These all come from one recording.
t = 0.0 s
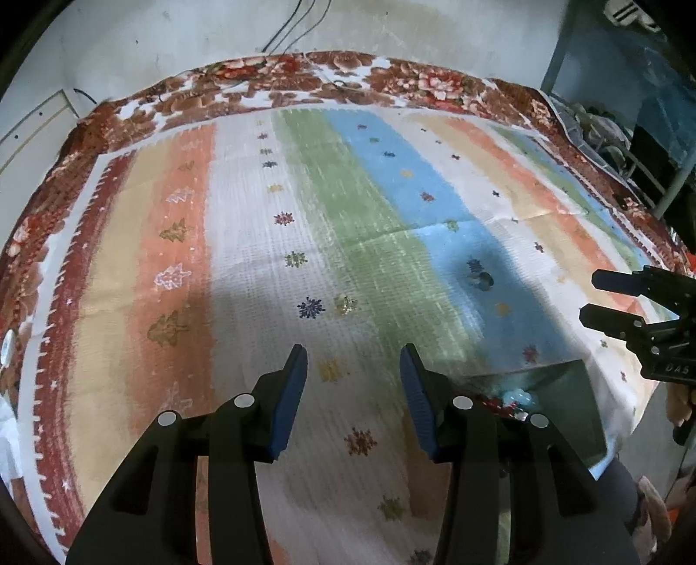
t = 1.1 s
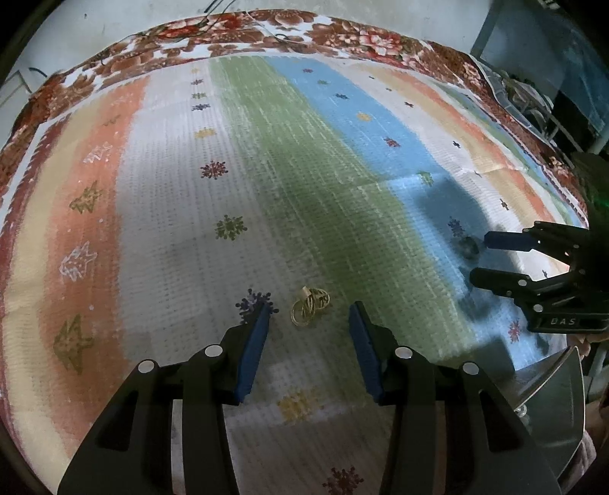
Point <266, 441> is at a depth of 8.8 cm.
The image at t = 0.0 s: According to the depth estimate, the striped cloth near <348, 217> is 29.9 cm from the camera.
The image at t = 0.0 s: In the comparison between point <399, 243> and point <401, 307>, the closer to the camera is point <401, 307>.
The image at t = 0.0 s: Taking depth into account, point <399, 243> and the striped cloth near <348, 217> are 6.5 cm apart.
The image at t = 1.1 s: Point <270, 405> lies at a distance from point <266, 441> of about 2.1 cm.
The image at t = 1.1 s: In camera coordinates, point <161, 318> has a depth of 11.1 cm.
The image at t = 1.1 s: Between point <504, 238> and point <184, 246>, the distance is 27.6 cm.
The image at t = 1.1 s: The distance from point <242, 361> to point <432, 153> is 29.8 cm.
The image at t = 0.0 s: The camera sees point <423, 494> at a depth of 14.7 cm.
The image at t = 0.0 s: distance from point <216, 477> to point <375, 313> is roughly 19.7 cm
